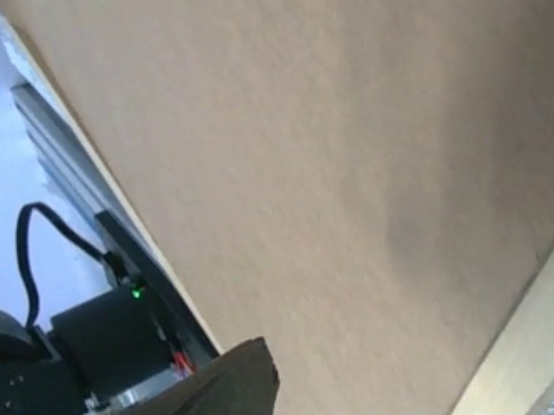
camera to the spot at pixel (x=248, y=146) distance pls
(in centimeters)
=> 25.4 centimeters
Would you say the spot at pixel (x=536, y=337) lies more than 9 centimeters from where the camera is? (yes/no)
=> Yes
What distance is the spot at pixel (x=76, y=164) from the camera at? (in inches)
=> 23.0 inches
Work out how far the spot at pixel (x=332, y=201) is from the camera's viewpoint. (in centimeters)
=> 21.4 centimeters
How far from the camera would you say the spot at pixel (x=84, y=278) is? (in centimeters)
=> 81.4 centimeters
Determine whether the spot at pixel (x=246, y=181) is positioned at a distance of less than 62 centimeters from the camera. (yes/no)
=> Yes
